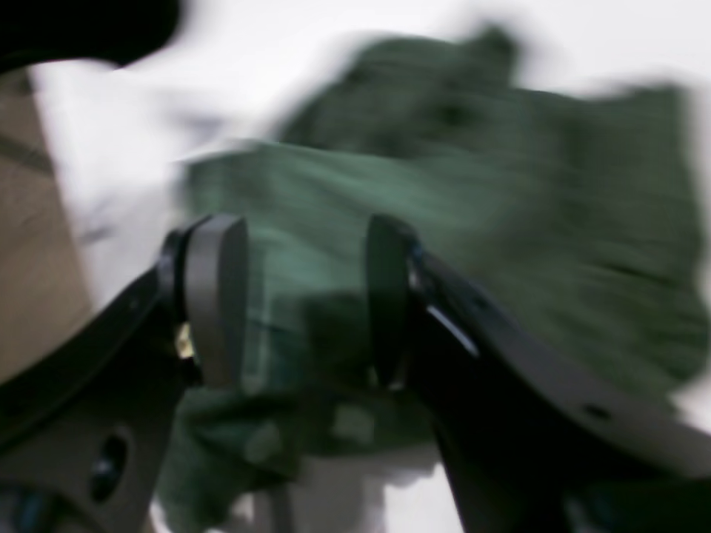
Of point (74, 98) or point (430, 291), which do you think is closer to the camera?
point (430, 291)

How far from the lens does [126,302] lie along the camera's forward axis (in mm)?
79

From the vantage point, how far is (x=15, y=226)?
1.24 m

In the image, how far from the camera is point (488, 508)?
7.2 centimetres

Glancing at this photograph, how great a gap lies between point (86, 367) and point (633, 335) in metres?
0.17

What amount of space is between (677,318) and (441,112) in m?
0.12

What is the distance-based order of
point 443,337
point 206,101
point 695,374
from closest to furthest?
point 443,337
point 695,374
point 206,101

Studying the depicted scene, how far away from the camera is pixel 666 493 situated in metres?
0.04

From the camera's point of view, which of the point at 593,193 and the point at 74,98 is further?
the point at 74,98

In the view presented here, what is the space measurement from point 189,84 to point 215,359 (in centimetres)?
20.3

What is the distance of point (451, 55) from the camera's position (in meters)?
0.18

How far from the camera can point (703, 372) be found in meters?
0.16

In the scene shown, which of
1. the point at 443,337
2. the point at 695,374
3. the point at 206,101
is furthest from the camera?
the point at 206,101

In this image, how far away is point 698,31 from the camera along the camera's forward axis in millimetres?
172

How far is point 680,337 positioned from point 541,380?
13.4cm

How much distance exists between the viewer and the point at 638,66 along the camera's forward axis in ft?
0.57

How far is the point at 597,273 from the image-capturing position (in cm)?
15.9

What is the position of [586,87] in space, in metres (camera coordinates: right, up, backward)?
(0.097, 0.076, -0.179)

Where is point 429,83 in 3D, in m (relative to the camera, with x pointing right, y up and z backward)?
(0.032, 0.081, -0.182)

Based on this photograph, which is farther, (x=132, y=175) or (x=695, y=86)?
(x=132, y=175)

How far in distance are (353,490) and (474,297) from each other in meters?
0.14

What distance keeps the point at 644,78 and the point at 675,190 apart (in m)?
0.05

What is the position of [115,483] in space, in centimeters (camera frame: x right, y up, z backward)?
(-4.1, -3.7, -6.6)
